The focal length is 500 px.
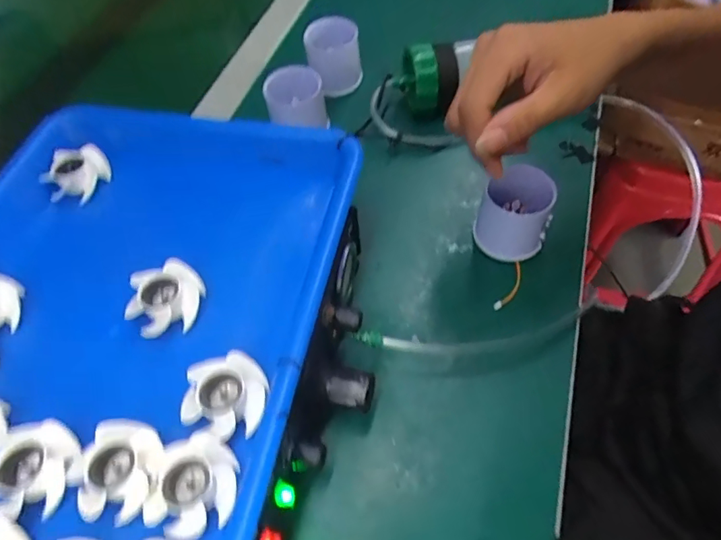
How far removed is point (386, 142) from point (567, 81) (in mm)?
197

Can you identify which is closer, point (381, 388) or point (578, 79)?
point (578, 79)

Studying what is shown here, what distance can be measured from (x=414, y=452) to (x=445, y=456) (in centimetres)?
2.0

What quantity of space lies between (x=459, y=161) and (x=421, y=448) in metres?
0.255

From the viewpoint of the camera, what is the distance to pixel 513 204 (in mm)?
377

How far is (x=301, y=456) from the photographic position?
0.281 m

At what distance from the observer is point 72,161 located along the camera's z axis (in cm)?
36.4

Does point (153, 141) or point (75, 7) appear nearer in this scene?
point (153, 141)

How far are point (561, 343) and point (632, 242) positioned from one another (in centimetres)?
99.7

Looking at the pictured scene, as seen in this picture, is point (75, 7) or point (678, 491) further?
point (75, 7)

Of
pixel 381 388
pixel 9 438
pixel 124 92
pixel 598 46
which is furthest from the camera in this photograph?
pixel 124 92

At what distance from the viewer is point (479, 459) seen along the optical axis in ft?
1.046

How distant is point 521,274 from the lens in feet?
1.258

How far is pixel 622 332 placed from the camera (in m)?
0.476

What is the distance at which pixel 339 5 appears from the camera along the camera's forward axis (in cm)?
74.9

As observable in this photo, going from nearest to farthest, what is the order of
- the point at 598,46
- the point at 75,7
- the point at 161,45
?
1. the point at 598,46
2. the point at 75,7
3. the point at 161,45

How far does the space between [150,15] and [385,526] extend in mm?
804

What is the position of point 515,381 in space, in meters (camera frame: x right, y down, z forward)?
(0.106, 0.077, 0.340)

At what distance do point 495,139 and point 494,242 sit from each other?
0.125 meters

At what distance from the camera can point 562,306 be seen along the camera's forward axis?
0.359 meters

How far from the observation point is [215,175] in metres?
0.365

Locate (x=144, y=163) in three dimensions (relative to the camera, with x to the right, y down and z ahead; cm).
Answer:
(-16.0, -7.9, 36.6)

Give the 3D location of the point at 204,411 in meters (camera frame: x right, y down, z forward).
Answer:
(-0.080, 0.072, 0.253)
